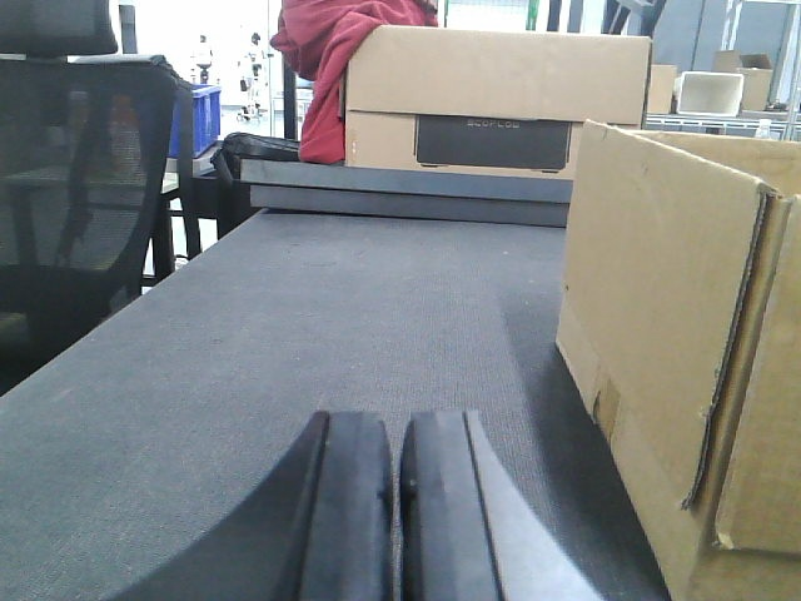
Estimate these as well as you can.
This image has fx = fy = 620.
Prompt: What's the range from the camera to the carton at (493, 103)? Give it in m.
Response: ~0.949 m.

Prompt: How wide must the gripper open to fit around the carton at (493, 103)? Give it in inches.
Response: ~8.3 in.

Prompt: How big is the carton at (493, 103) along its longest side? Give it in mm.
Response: ~456 mm.

